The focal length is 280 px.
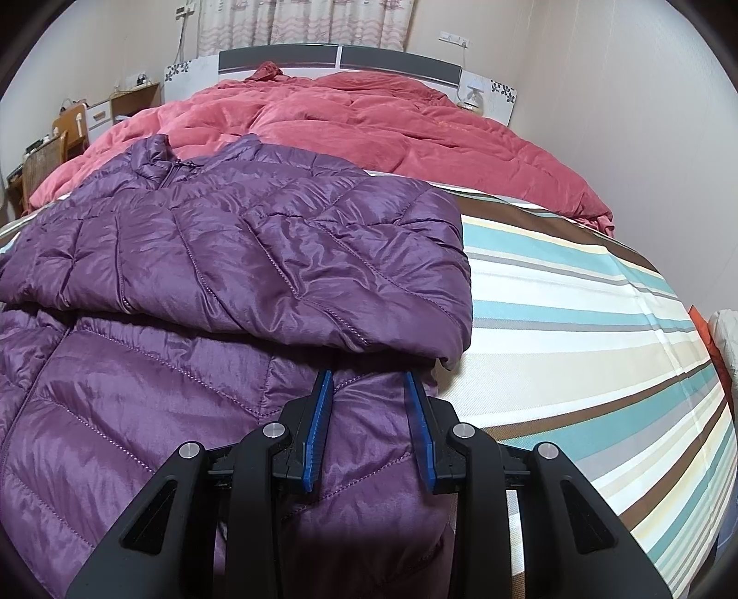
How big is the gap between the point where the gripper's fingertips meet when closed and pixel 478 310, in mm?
99

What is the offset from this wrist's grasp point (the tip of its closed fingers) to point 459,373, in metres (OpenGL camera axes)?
(0.049, 0.000, -0.019)

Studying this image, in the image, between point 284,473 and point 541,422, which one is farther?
point 541,422

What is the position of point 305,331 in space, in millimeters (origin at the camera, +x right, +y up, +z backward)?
(-26, -9, -114)

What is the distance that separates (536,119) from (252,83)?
196.6 cm

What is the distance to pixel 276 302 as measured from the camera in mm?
119

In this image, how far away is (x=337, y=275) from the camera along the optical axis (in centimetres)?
13.7

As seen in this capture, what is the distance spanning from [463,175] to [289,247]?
1.588ft

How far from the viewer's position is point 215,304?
111mm

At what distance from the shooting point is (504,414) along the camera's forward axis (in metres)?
0.134

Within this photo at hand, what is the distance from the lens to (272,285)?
123mm

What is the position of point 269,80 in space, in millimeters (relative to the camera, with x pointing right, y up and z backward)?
(-648, 1486, -1309)

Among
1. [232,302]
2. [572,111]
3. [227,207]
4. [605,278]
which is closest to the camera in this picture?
[232,302]

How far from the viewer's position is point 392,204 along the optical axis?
0.181 meters

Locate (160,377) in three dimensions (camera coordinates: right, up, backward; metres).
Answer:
(-0.100, -0.033, -0.106)

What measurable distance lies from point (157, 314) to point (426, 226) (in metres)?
0.157

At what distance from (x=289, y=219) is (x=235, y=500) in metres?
0.152

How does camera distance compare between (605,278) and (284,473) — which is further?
(605,278)

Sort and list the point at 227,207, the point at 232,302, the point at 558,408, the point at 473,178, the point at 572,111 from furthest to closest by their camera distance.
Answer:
the point at 572,111 > the point at 473,178 > the point at 227,207 > the point at 558,408 > the point at 232,302

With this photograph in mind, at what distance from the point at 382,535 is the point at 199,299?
12.1 centimetres

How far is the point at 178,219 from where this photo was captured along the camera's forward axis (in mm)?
139

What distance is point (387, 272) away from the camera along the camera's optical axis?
0.469ft

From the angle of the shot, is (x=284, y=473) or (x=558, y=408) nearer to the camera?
(x=284, y=473)

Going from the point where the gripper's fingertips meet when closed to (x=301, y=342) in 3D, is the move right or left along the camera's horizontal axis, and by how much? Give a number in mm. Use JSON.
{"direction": "left", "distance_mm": 29}

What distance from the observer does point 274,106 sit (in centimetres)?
54.9

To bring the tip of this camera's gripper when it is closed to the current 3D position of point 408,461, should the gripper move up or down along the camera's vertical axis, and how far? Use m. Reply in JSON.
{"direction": "down", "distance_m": 0.023}

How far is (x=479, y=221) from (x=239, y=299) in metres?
0.250
